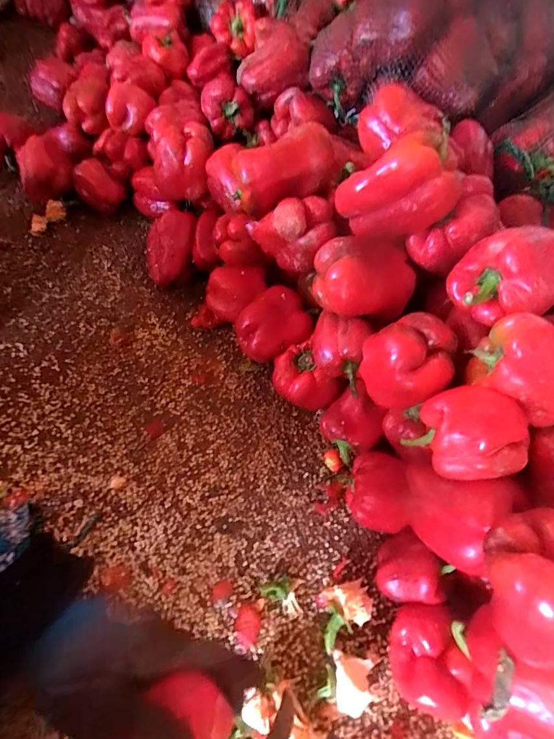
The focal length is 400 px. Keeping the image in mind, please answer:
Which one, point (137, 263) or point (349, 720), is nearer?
point (349, 720)

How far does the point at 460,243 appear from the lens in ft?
1.50

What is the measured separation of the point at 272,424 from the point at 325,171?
0.35 meters

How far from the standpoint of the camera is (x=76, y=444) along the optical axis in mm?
547

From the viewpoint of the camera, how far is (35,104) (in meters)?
1.01

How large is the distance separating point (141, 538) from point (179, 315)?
0.34m

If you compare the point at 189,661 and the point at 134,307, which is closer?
the point at 189,661

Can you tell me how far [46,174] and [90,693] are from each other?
2.701 ft

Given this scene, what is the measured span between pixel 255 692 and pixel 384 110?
2.407 feet

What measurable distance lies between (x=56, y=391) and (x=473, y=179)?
0.62 m

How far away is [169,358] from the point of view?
621 millimetres

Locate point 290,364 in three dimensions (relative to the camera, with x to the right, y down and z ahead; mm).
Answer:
(19, -7, 550)

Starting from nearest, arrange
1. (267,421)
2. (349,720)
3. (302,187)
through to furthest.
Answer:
(349,720) → (302,187) → (267,421)

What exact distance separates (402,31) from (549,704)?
0.79 meters

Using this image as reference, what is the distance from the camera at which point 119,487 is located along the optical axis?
51.9cm

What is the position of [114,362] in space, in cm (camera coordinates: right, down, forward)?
(-24.9, -1.0, 61.2)

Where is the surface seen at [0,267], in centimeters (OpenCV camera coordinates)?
(-48.7, -18.0, 70.3)

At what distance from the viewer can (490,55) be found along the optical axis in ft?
1.98

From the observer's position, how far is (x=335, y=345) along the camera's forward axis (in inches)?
19.14

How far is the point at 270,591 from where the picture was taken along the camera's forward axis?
467mm

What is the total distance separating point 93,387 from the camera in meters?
0.59

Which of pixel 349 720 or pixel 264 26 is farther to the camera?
pixel 264 26

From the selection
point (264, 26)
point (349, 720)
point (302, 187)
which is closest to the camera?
point (349, 720)
